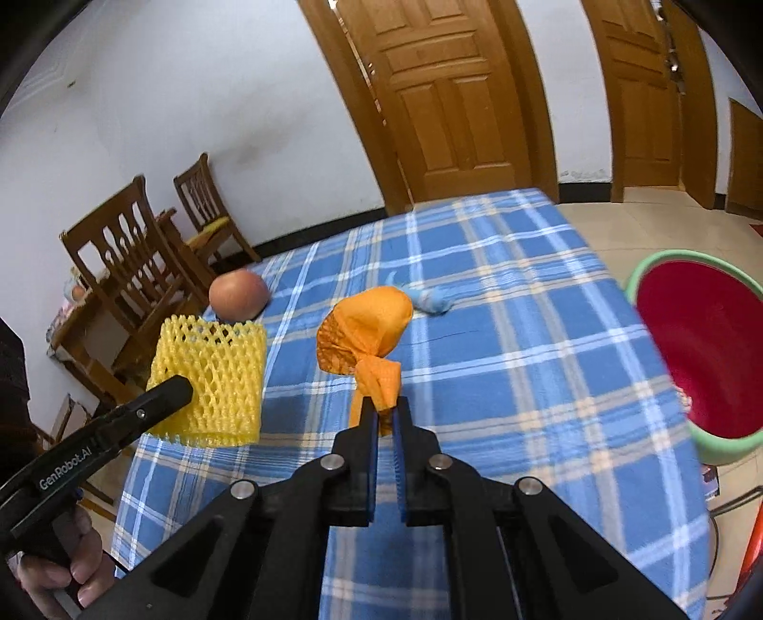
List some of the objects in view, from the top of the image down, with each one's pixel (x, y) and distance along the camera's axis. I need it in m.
- wooden chair: [196, 190], 1.496 m
- light blue cloth: [434, 300], 0.233 m
- light blue cloth: [540, 365], 0.179 m

